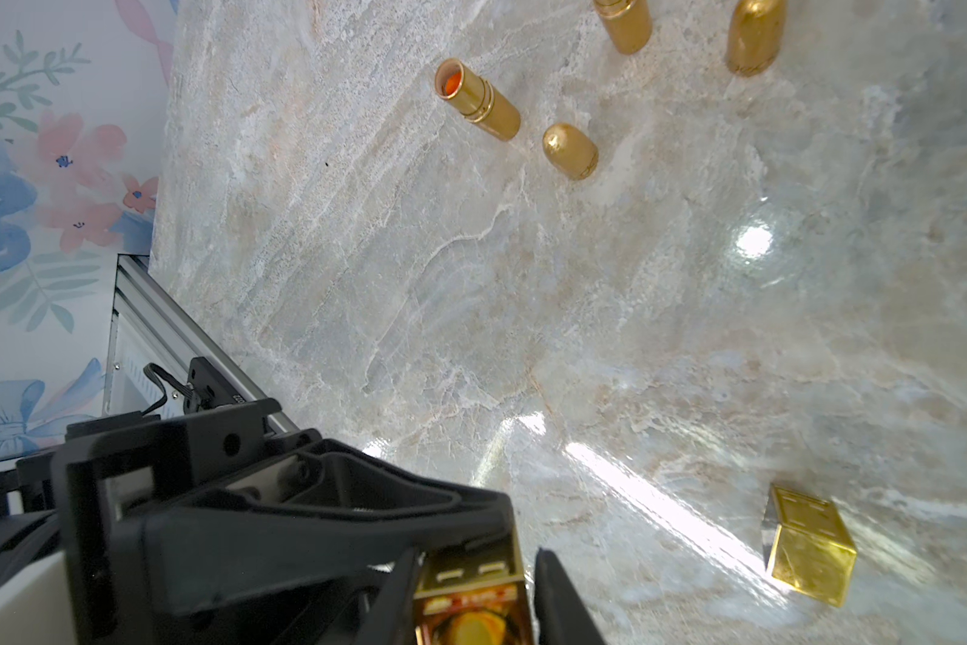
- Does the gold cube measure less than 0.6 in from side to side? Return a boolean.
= false
